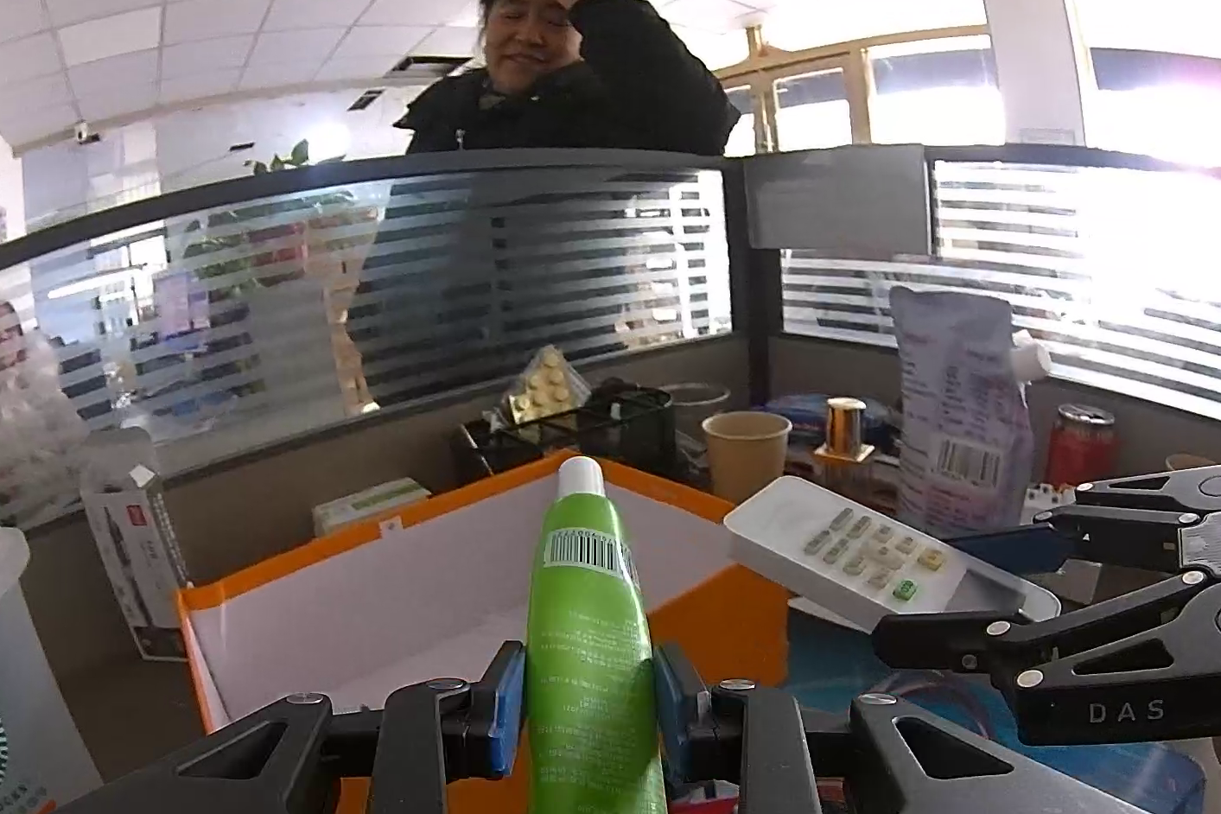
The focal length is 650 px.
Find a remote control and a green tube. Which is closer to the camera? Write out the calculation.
Remote control: pixel (862, 550), depth ≈ 21.9 cm
Green tube: pixel (591, 645), depth ≈ 14.5 cm
Depths: 14.5 < 21.9
Closer to the camera: green tube
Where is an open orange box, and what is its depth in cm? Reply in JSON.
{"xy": [456, 586], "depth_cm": 43.1}
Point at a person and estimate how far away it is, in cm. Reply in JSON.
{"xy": [569, 76], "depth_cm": 70.5}
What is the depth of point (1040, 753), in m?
0.269
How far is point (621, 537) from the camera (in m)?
0.185
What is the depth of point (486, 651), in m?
0.422
